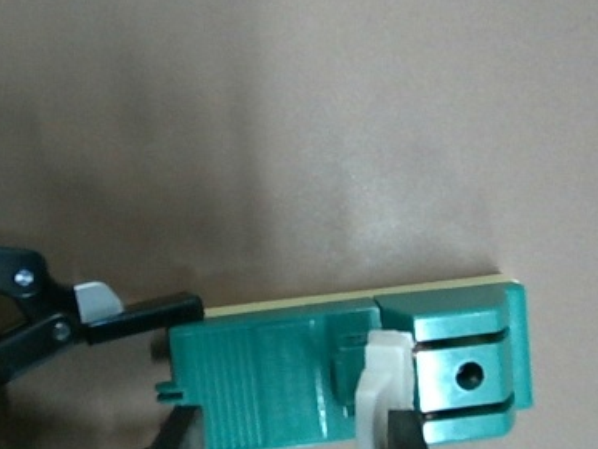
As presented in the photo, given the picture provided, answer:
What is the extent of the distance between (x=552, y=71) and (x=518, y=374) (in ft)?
0.366

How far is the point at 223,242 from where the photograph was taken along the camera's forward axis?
0.733ft

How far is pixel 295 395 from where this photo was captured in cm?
19.9

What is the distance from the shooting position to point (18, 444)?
22.4 cm

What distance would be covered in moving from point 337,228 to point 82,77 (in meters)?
0.103

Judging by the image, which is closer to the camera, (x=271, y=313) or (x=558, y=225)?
(x=271, y=313)

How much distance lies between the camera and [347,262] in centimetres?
22.7

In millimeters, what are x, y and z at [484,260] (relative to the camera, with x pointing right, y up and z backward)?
(70, -14, -230)

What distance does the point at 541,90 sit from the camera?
227 mm

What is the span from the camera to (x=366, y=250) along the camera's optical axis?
0.227 m

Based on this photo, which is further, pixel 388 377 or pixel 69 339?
pixel 69 339

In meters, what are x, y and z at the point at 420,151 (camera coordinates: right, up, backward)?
(0.045, 0.027, -0.226)

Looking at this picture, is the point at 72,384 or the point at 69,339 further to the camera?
the point at 72,384

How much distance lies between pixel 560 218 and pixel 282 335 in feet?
0.378

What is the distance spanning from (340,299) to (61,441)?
11.2cm

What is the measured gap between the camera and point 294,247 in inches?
8.86

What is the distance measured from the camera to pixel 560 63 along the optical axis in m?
0.226

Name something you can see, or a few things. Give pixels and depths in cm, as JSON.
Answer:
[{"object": "white slider", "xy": [380, 406], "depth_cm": 16.0}]
